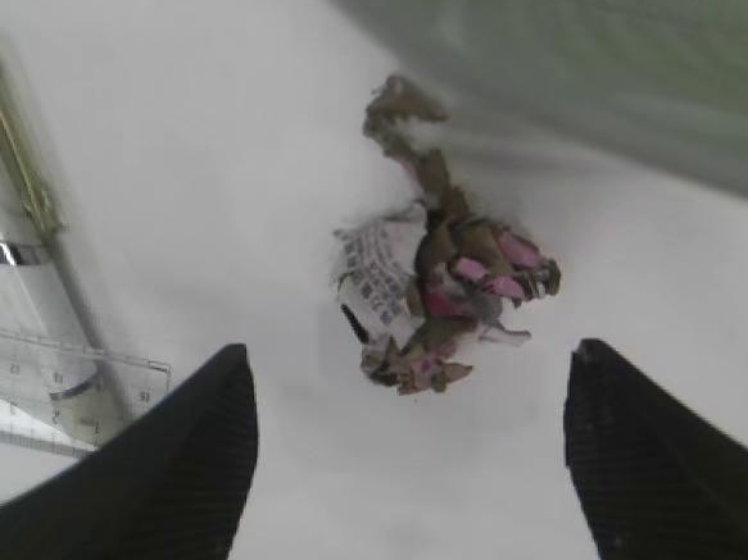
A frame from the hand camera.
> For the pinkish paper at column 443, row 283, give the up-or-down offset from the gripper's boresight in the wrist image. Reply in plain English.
0.8 centimeters up in the wrist view.
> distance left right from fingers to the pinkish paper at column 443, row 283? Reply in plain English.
0.8 centimeters right or so.
